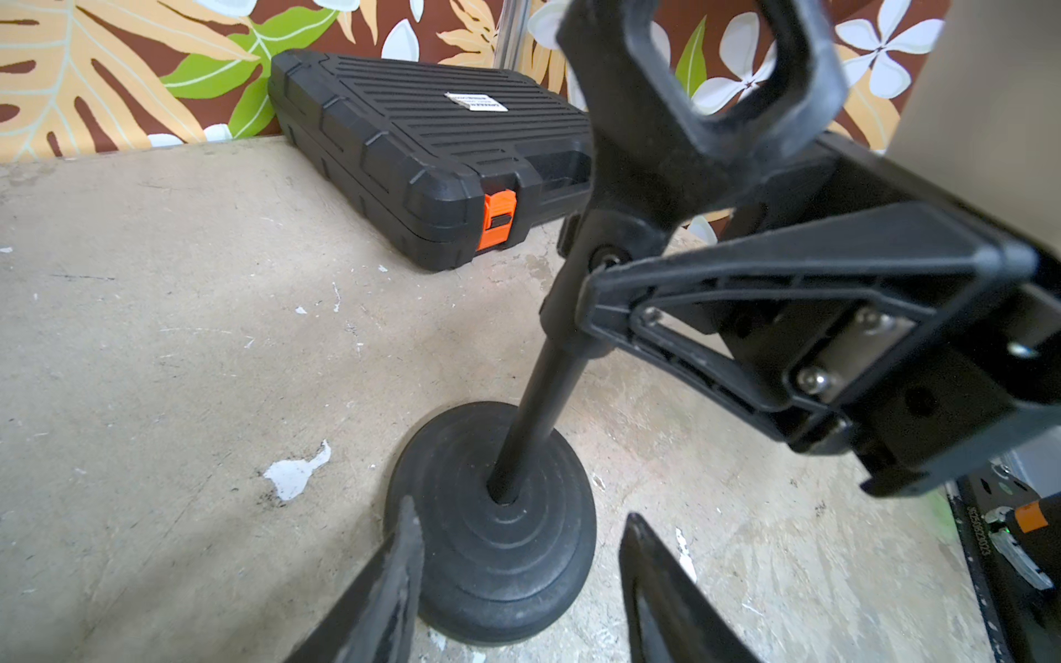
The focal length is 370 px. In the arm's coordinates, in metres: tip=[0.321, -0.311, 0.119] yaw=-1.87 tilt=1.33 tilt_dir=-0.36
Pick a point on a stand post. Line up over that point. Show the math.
Stand post: at (528, 413)
Spot straight below the gripper: (468, 631)
Offset right in the picture ≈ 0.004 m
Offset up in the picture ≈ 0.046 m
Picture right, in the arm's axes = (cos(yaw), sin(yaw)) = (cos(-1.87), sin(-1.87)) = (-0.295, -0.956)
Picture up, in the arm's axes = (-sin(yaw), cos(yaw)) = (0.956, -0.295)
Move = offset right · picture right + offset up · picture up = 0.004 · (-0.295, -0.956) + 0.046 · (0.956, -0.295) = (0.043, -0.017) m
Goal = tip + move = (0.321, -0.311) + (0.043, -0.017) = (0.364, -0.328) m
Distance to move = √(0.043² + (-0.017)²) = 0.046 m
Already lined up (within 0.02 m)? 0.046 ≥ 0.02, so no
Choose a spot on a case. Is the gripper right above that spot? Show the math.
Case: at (424, 150)
Spot straight below the gripper: (468, 631)
Offset right in the picture ≈ -0.081 m
Offset up in the picture ≈ 0.272 m
Picture right, in the arm's axes = (cos(yaw), sin(yaw)) = (cos(-1.87), sin(-1.87)) = (-0.295, -0.956)
Picture up, in the arm's axes = (-sin(yaw), cos(yaw)) = (0.956, -0.295)
Move = offset right · picture right + offset up · picture up = -0.081 · (-0.295, -0.956) + 0.272 · (0.956, -0.295) = (0.284, -0.003) m
Goal = tip + move = (0.321, -0.311) + (0.284, -0.003) = (0.605, -0.314) m
Distance to move = √(0.284² + (-0.003)²) = 0.284 m
Lined up (within 0.02 m)? 0.284 ≥ 0.02, so no
